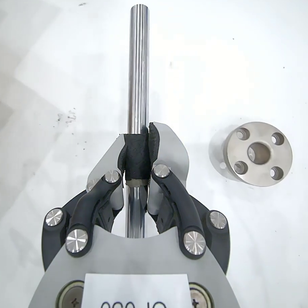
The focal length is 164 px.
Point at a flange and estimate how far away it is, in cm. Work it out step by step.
Location: (257, 153)
Edge pixels: (223, 154), (292, 154)
Size in the image = 292 - 223 = 69 px
Actual size ≈ 6.1 cm
Depth = focal length · actual size / size in the image = 164 · 6.1 / 69 = 14.5 cm
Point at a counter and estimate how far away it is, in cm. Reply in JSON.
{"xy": [240, 43], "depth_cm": 18.2}
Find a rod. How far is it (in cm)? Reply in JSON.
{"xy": [140, 59], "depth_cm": 12.5}
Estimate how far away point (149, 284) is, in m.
0.052
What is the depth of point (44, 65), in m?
0.210
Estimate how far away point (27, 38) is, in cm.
22.2
